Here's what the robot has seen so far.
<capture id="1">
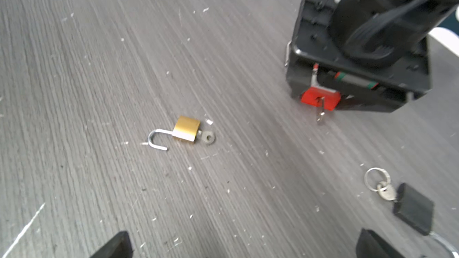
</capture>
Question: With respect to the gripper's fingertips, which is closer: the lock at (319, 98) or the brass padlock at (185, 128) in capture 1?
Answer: brass padlock

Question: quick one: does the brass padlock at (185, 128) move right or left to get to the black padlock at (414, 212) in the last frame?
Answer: right

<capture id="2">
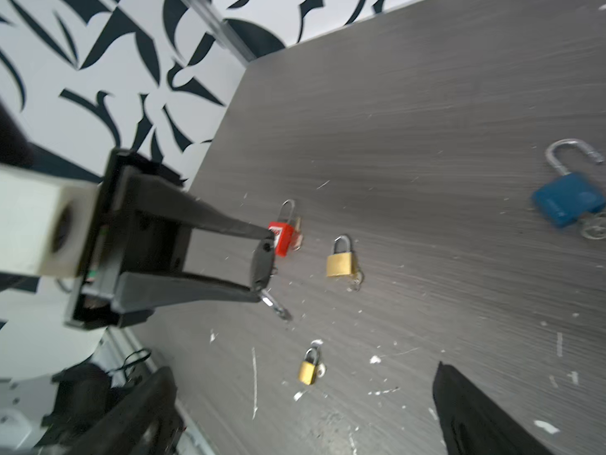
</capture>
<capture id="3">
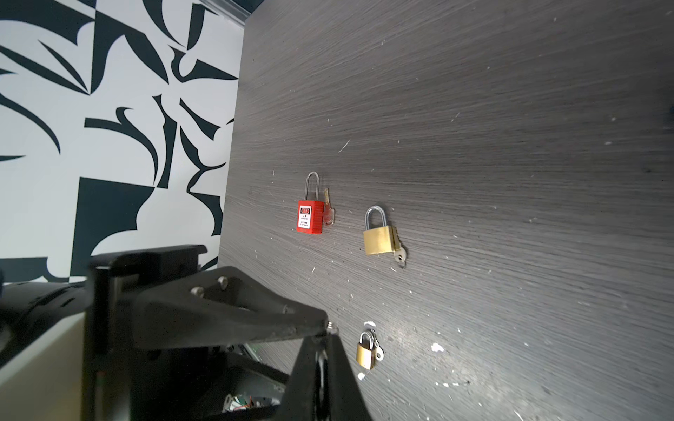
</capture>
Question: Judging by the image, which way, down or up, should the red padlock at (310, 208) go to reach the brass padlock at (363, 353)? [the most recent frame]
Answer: down

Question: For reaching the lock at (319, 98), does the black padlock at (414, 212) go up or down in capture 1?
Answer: up

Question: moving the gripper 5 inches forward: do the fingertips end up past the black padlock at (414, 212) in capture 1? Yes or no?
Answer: yes

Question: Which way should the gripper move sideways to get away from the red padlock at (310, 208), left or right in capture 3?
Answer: right

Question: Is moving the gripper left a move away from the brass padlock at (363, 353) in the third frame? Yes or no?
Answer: yes

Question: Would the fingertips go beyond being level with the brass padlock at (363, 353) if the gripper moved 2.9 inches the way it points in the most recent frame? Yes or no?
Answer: no

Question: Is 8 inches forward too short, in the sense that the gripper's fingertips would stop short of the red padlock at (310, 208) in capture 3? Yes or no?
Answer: yes

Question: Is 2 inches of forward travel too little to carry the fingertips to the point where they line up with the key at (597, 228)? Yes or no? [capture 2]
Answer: yes

